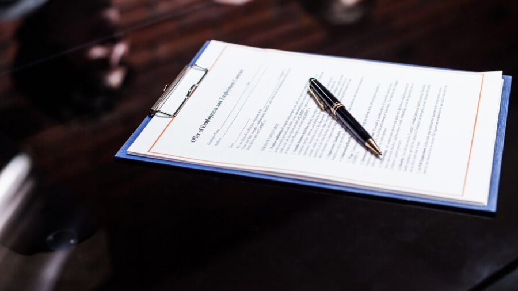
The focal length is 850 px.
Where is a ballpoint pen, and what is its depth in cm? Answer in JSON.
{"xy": [341, 114], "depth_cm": 72.0}
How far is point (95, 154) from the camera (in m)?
0.74
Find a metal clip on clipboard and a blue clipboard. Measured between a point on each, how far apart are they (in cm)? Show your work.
Metal clip on clipboard: at (171, 90), depth ≈ 78.5 cm
Blue clipboard: at (345, 188), depth ≈ 67.0 cm
Offset in the image plane ≈ 17.3 cm
Depth offset = 78.5 − 67.0 = 11.5 cm
Straight-line distance = √(offset in the image plane² + depth offset²) = √(17.3² + 11.5²) = 20.8 cm
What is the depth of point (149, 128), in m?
0.74
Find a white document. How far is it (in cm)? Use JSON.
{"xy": [316, 144], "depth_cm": 70.3}
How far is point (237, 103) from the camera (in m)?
0.76
